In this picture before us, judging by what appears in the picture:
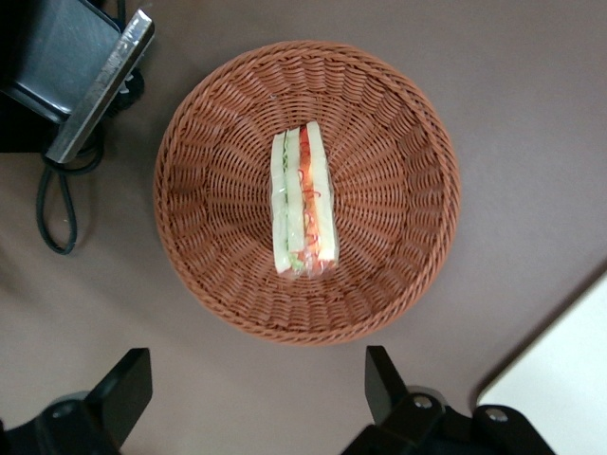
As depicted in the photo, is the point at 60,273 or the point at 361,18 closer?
the point at 361,18

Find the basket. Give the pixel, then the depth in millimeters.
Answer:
[210,275], 393 millimeters

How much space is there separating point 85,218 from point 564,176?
1.749 feet

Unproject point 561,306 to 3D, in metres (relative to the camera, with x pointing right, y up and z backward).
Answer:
(0.289, -0.084, -0.413)

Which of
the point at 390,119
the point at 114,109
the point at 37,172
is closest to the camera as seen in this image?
the point at 390,119

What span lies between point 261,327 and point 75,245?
25.1cm

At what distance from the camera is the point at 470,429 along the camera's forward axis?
10.0 cm

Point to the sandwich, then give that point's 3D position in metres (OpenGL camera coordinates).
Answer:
(303, 201), at (-0.002, 0.026, -0.310)

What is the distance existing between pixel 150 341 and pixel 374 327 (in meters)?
0.283

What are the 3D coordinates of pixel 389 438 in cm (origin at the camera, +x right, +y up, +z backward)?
(1.9, -4.7, -8.3)

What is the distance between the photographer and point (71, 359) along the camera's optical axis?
47.6 centimetres

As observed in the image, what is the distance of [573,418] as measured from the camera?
439 mm

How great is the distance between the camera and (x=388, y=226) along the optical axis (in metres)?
0.391

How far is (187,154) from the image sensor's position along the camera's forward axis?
0.365 m

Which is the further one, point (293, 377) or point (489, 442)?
point (293, 377)

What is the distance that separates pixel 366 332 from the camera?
0.373 m

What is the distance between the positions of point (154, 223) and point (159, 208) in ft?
0.230

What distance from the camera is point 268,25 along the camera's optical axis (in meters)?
0.370

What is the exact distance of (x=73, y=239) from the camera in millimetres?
428
